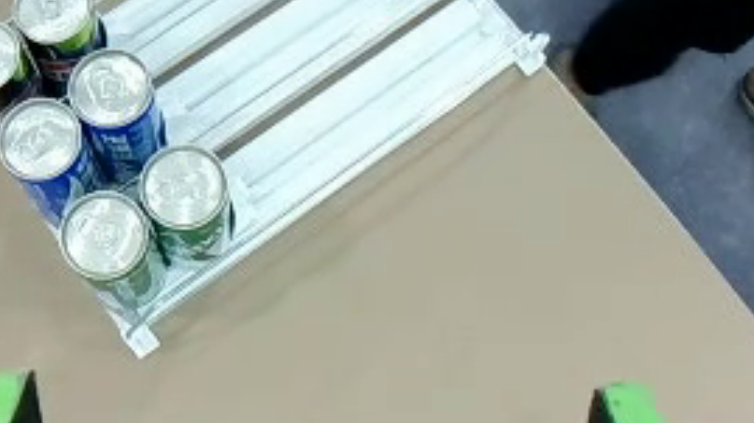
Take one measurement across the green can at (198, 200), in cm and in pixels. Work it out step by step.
Real span ≈ 4.9 cm
Edge pixels: (146, 211), (229, 194)
Span in pixels = √((229 - 146)² + (211 - 194)²) = 85 px
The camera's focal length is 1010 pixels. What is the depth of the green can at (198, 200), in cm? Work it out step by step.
Depth = focal length · real span / span in pixels = 1010 · 4.9 / 85 = 58.2 cm
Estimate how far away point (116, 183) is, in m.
0.699
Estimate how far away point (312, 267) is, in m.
0.713
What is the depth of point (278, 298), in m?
0.706
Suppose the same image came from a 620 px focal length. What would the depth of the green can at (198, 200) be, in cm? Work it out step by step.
Depth = focal length · real span / span in pixels = 620 · 4.9 / 85 = 35.7 cm
